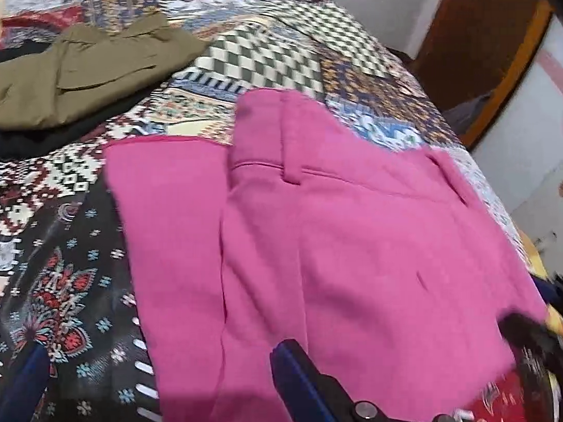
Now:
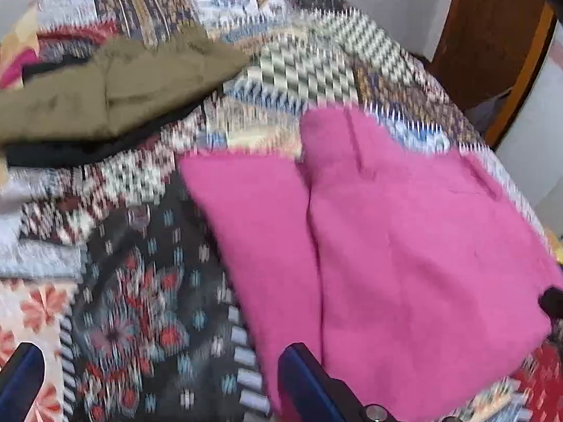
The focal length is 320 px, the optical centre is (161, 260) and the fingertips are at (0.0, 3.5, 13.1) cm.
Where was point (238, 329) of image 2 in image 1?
[139, 339]
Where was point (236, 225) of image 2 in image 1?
[143, 225]
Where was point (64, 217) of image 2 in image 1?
[5, 210]
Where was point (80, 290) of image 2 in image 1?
[9, 285]
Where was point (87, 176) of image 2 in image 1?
[31, 168]
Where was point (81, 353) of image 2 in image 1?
[8, 349]
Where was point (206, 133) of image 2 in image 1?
[145, 123]
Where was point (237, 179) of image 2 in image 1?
[155, 171]
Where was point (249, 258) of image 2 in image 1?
[152, 259]
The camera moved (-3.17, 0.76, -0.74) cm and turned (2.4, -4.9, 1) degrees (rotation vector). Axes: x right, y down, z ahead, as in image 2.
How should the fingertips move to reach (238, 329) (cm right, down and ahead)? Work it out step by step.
In image 1: (139, 339)
Lens distortion: small
Corrected for the turn = (139, 339) rotated by (-2.4, 4.9, -1) degrees = (168, 353)
Shift in x = 168 - 238 = -70 px
Pixels from centre = 168 - 161 = 7 px
Depth = (focal length * move right - pixels from centre * move ahead) / shift = (320 * (-3.17) - 7 * (-0.74)) / (-70) = (-1014.4 - (-5.18)) / (-70) = -1009.22 / (-70) = 14.4 cm
Right of the camera: about 3.6 cm
Down from the camera: about 3.2 cm
Offset = (right, down, depth) - fingertips = (3.6, 3.2, 14.4) - (0.0, 3.5, 13.1) = (3.6, -0.3, 1.3) cm
If I closed now, would that point be between the fingertips? maybe
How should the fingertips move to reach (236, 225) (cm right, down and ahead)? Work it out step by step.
In image 1: (143, 225)
Lens distortion: small
Corrected for the turn = (143, 225) rotated by (-2.4, 4.9, -1) degrees = (170, 239)
Shift in x = 170 - 236 = -66 px
Pixels from centre = 170 - 161 = 9 px
Depth = (focal length * move right - pixels from centre * move ahead) / shift = (320 * (-3.17) - 9 * (-0.74)) / (-66) = (-1014.4 - (-6.66)) / (-66) = -1007.74 / (-66) = 15.3 cm
Right of the camera = (x - centre x) * depth / focal length = (236 - 161) * 15.3 / 320 = 3.6 cm
Down from the camera = (y - centre y) * depth / focal length = (225 - 260) * 15.3 / 320 = -1.7 cm
Offset = (right, down, depth) - fingertips = (3.6, -1.7, 15.3) - (0.0, 3.5, 13.1) = (3.6, -5.2, 2.2) cm
If I closed now, would that point be between the fingertips? no
